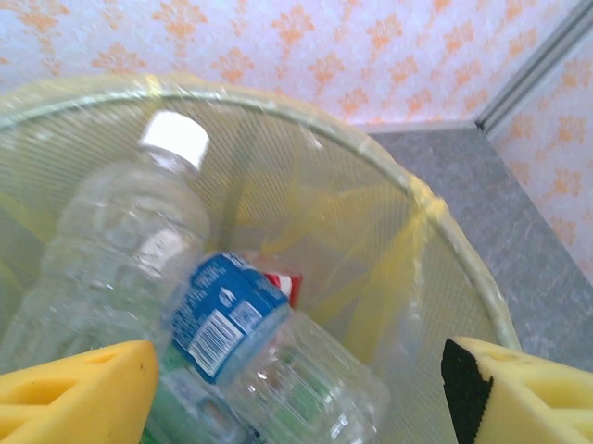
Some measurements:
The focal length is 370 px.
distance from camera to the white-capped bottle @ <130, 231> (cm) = 15.1
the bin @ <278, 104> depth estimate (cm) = 19.3
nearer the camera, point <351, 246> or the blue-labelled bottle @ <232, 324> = blue-labelled bottle @ <232, 324>
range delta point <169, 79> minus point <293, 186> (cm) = -4.8
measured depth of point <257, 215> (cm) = 26.5
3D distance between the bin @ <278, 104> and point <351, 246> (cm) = 9.7
